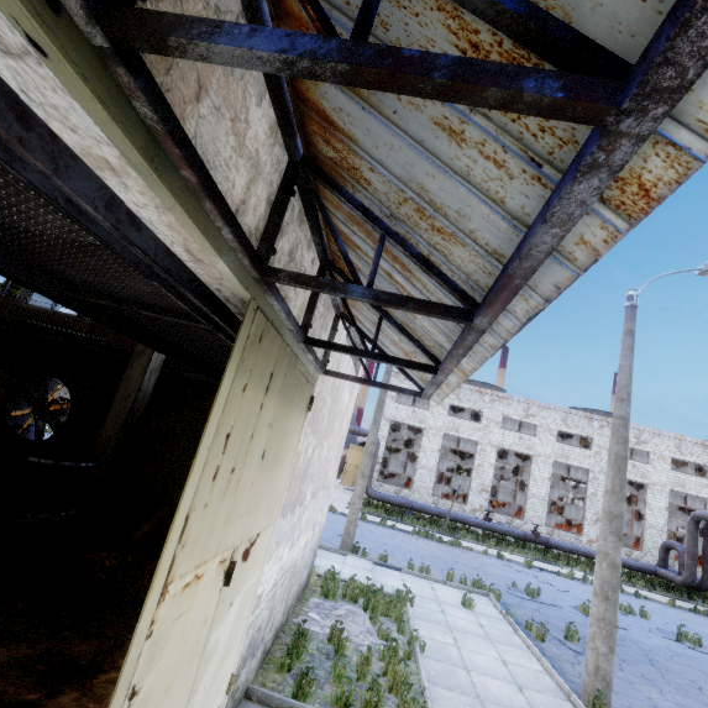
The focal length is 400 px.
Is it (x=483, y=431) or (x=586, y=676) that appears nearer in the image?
(x=586, y=676)

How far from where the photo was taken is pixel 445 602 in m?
11.7

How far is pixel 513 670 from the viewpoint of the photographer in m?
8.32

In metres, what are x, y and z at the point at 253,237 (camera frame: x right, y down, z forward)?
(-0.61, -0.71, 2.43)

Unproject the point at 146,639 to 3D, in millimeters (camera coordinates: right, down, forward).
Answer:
(-1162, 1600, 2245)

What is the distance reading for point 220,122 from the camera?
1.82m

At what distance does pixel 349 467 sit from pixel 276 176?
122ft

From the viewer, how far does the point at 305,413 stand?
5054 millimetres

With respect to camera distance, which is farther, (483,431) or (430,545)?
(483,431)

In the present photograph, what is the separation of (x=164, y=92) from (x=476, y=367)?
2.60m

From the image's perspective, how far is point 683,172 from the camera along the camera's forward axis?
0.99 m

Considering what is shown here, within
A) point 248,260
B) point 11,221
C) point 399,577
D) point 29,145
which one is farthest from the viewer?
point 399,577

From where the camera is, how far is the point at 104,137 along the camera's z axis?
135 cm

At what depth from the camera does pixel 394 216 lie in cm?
236

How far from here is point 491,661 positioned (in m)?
8.47

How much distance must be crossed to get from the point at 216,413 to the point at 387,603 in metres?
9.20

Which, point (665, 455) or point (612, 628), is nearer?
point (612, 628)

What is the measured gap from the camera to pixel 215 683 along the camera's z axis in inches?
151

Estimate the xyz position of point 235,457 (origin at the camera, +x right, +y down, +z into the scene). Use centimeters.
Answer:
(-88, 77, 296)

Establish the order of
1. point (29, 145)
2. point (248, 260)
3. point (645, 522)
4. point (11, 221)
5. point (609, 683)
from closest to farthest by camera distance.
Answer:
point (29, 145)
point (248, 260)
point (11, 221)
point (609, 683)
point (645, 522)

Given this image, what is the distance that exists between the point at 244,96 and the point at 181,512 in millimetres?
2249

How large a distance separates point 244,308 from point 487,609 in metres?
13.2

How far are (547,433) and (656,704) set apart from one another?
25.9m
